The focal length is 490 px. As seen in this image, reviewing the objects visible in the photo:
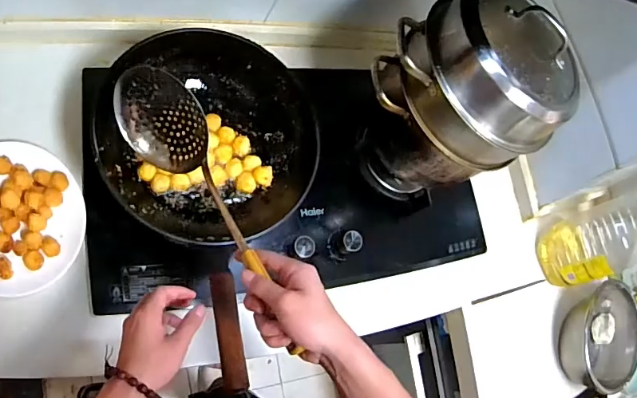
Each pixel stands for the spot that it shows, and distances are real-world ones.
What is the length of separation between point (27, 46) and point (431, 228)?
82.6cm

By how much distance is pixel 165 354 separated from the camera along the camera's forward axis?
48.8cm

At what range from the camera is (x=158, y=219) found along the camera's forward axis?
2.179 ft

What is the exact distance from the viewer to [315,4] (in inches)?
35.81

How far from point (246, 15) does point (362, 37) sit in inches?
11.08

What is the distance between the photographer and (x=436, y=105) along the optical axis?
698mm

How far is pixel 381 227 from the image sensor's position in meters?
0.95

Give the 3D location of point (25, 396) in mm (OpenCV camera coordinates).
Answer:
(-814, 630, 1180)

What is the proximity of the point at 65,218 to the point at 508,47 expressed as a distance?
693 millimetres

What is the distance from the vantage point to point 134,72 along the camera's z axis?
591 mm

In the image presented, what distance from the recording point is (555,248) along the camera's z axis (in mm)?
1029

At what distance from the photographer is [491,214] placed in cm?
106.6

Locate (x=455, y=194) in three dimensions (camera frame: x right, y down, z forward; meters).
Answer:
(0.286, -0.003, 0.999)

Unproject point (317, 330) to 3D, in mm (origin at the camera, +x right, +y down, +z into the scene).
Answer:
(2, 126, 460)

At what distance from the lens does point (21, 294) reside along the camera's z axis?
2.052 ft
